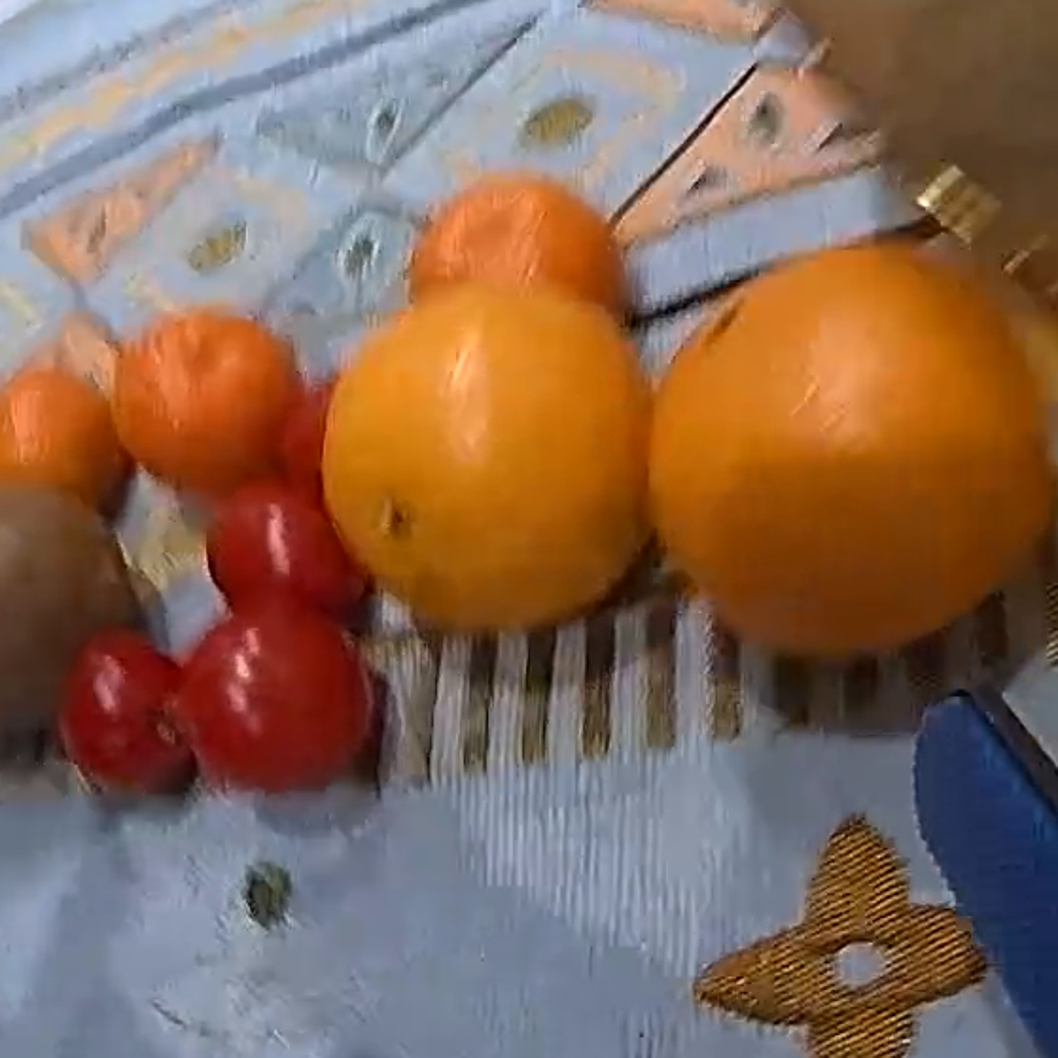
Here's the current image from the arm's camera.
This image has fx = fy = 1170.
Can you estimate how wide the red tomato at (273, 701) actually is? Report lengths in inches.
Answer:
Approximately 1.2 in
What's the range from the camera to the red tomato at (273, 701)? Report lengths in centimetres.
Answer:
Approximately 18.1 cm
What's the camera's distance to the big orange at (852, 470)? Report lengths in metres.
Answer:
Approximately 0.132 m
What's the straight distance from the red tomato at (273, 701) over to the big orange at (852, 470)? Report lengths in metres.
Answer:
Approximately 0.098 m
